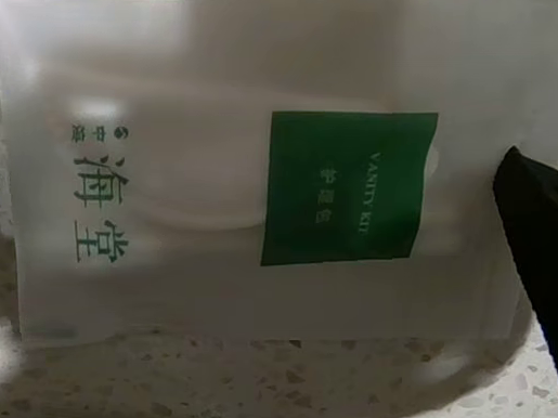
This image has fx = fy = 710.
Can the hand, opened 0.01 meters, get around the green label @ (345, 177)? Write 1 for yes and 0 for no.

0

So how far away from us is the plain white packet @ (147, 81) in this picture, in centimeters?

The plain white packet @ (147, 81) has a depth from the camera of 11.7 centimeters.

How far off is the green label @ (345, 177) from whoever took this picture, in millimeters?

The green label @ (345, 177) is at a depth of 124 millimeters.

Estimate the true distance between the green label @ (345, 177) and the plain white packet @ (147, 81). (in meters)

The segment joining the green label @ (345, 177) and the plain white packet @ (147, 81) has a length of 0.038 meters.

